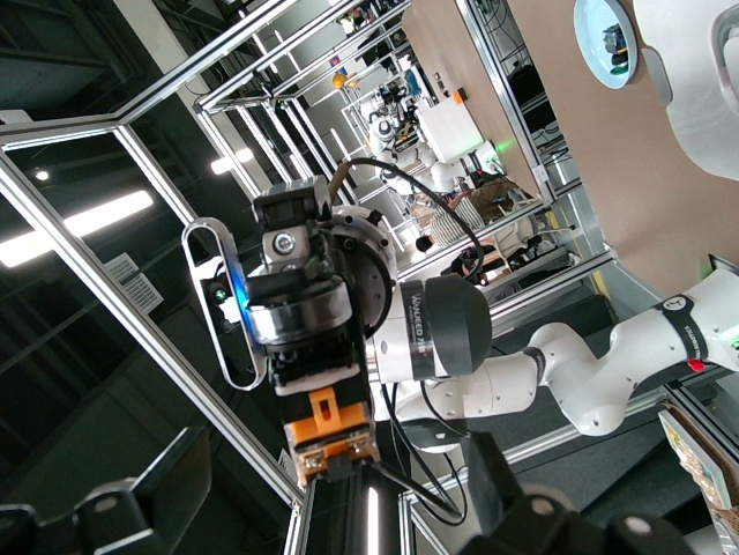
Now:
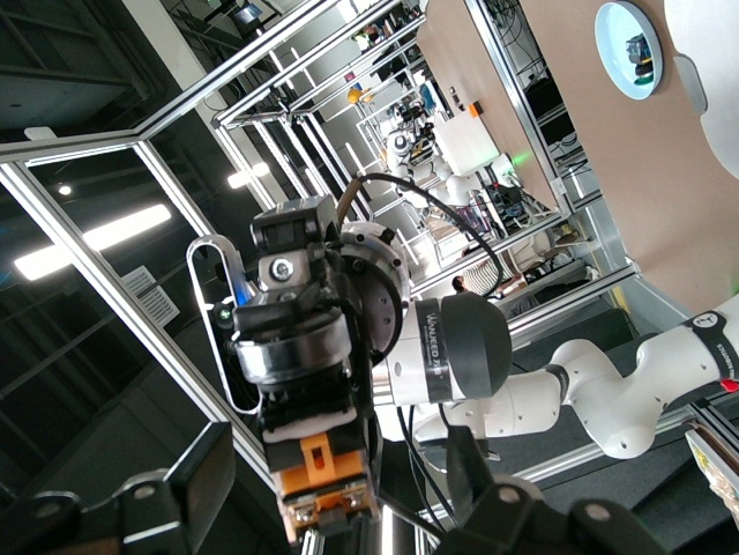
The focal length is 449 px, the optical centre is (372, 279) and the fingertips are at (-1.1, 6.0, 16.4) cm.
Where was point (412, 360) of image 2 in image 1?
[398, 338]
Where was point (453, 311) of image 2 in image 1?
[437, 292]
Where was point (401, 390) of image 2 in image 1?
[386, 367]
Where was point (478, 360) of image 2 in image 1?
[460, 339]
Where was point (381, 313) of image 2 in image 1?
[372, 289]
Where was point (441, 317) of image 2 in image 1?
[425, 298]
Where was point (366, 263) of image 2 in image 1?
[356, 241]
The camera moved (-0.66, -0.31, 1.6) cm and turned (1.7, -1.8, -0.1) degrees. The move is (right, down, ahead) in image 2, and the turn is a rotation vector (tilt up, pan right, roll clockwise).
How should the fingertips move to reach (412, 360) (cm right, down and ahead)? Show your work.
Match in image 1: (398, 338)
Lens distortion: small
With the camera's turn undone = (398, 338) rotated by (-1.7, 1.8, 0.1) degrees = (412, 352)
Parallax in y = 352 - 360 = -8 px, too small to triangulate
Estimated depth ≈ 40.4 cm
Right of the camera = (x - centre x) * depth / focal length = (412 - 372) * 40.4 / 449 = 3.6 cm
Down from the camera = (y - centre y) * depth / focal length = (360 - 279) * 40.4 / 449 = 7.3 cm
From the fingertips = (right, down, depth) - fingertips = (3.6, 7.3, 40.4) - (-1.1, 6.0, 16.4) = (4.7, 1.3, 24.0) cm
If I closed now, would that point be between the fingertips? no
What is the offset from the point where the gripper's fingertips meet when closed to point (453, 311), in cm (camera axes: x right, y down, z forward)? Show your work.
Match in image 1: (437, 292)
Lens distortion: small
With the camera's turn undone = (437, 292) rotated by (-1.7, 1.8, 0.1) degrees = (452, 306)
Parallax in y = 306 - 311 = -5 px, too small to triangulate
Estimated depth ≈ 41.6 cm
Right of the camera = (x - centre x) * depth / focal length = (453 - 372) * 41.6 / 449 = 7.5 cm
Down from the camera = (y - centre y) * depth / focal length = (311 - 279) * 41.6 / 449 = 3.0 cm
From the fingertips = (right, down, depth) - fingertips = (7.5, 3.0, 41.6) - (-1.1, 6.0, 16.4) = (8.6, -3.0, 25.2) cm
If I closed now, would that point be between the fingertips? no
